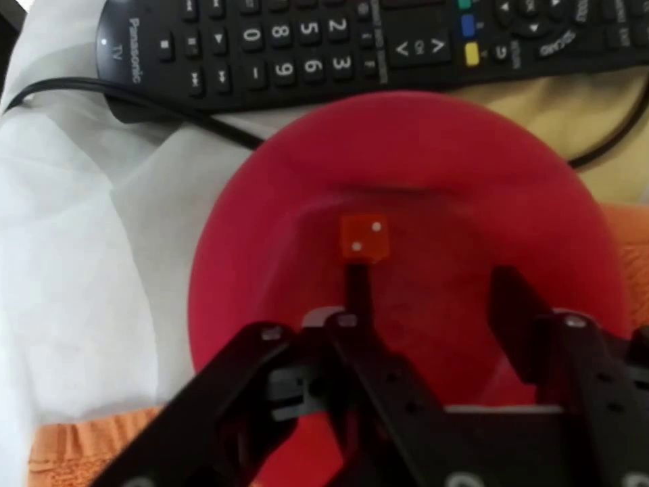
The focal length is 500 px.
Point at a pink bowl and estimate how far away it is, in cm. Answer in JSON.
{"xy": [407, 136], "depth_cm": 16.2}
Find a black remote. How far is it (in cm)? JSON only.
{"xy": [305, 61], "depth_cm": 18.1}
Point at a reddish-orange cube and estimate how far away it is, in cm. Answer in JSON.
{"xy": [364, 236], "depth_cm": 17.0}
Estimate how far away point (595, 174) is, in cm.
18.3
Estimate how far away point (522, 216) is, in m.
0.17
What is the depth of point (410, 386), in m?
0.09
